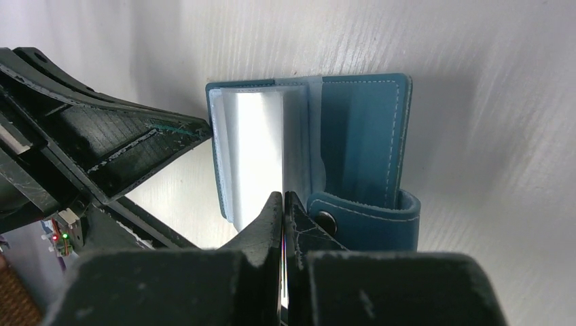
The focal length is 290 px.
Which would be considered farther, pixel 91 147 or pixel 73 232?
pixel 73 232

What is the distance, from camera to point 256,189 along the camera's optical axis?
0.17 meters

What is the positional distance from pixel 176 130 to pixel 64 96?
64 mm

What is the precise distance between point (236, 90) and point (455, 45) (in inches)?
4.36

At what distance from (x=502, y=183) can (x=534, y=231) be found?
2.5 cm

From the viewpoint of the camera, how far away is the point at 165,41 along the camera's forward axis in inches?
8.54

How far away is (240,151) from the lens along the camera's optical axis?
17.5 centimetres

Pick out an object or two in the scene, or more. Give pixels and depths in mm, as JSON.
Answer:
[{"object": "cover", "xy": [359, 129], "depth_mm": 143}]

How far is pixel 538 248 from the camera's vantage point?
0.425 feet

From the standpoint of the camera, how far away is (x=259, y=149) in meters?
0.17

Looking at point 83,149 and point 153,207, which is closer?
point 83,149

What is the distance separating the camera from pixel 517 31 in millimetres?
114

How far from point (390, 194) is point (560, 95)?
74 millimetres

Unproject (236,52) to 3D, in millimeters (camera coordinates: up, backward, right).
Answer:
(71, -186, -32)

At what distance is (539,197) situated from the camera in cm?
12.4

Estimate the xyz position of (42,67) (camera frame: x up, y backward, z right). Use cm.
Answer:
(5.8, -17.6, -14.8)

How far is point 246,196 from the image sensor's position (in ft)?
0.59

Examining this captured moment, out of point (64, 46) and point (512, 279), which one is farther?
point (64, 46)
